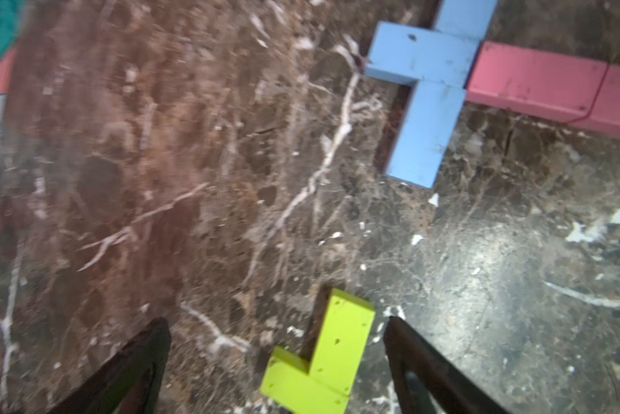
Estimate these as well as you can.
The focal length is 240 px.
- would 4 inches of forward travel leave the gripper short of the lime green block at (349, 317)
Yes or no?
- No.
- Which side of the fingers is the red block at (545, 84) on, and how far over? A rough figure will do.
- It comes to 6 inches right.
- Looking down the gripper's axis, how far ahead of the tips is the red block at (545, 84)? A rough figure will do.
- That'd be 3 inches.
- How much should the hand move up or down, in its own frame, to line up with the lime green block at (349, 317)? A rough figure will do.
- The gripper should go 2 inches down.
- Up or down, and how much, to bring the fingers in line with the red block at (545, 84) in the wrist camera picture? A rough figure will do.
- Estimate: 3 inches up.
